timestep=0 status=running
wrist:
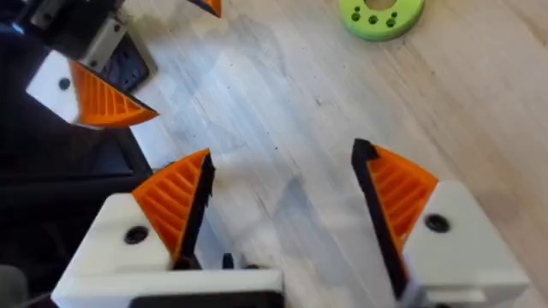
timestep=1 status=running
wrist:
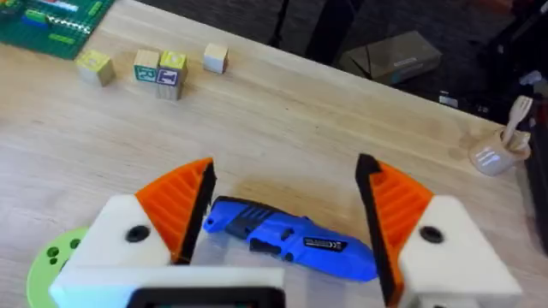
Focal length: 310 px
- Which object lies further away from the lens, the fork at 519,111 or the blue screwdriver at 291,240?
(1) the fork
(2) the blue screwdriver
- (1) the fork
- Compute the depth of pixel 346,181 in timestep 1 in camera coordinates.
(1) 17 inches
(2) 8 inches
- (1) 17 inches
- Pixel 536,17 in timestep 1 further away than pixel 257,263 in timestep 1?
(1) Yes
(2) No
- (1) Yes
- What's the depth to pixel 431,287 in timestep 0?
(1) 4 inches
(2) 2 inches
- (1) 4 inches
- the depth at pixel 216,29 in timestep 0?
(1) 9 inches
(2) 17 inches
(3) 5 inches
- (2) 17 inches
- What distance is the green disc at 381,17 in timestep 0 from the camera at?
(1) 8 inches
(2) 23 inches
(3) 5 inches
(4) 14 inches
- (4) 14 inches
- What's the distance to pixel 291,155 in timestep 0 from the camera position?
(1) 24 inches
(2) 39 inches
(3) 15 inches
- (3) 15 inches
